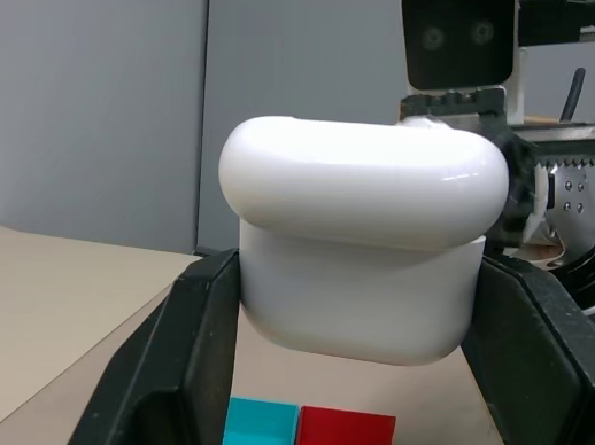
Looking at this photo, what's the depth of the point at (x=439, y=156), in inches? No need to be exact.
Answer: About 3in
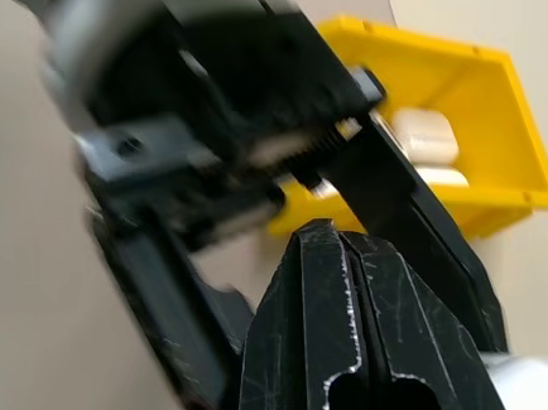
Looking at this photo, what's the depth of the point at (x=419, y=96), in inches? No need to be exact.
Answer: About 14in
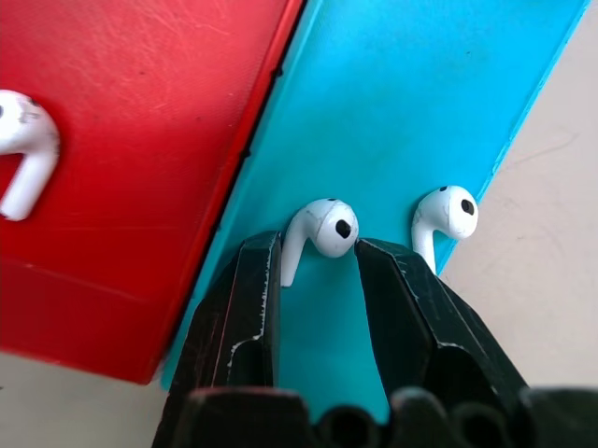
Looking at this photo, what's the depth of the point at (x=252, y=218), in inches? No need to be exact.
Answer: About 4in
